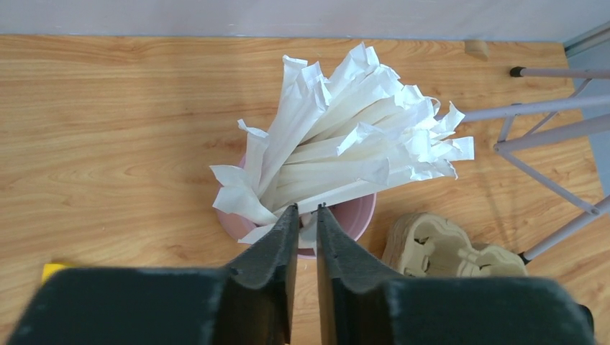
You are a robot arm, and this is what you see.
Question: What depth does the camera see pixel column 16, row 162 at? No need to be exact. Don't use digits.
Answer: two hundred eighty-four millimetres

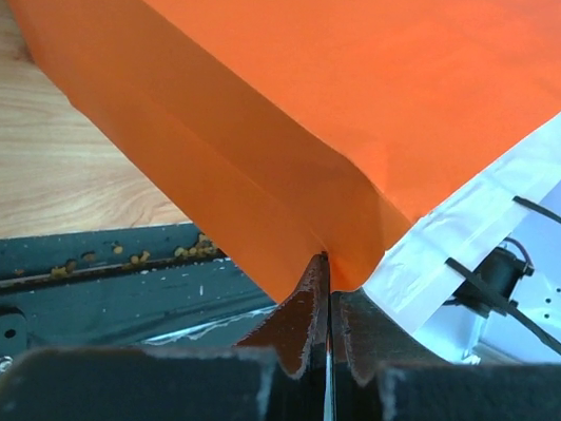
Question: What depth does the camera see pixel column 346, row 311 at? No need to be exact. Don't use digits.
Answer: ninety-five millimetres

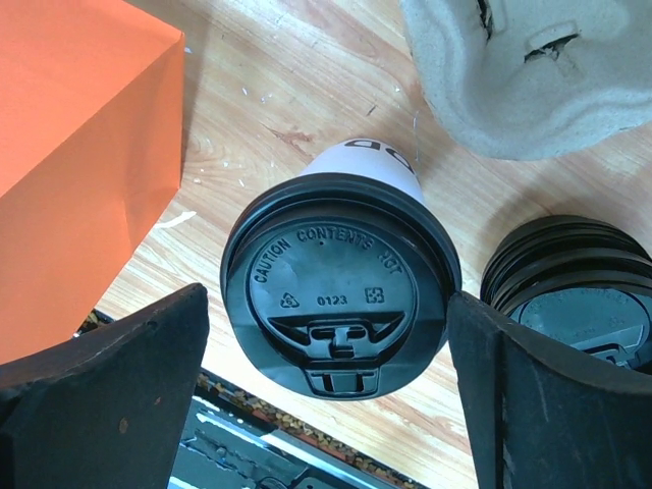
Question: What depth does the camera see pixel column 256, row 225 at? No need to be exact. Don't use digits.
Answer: one hundred forty-three millimetres

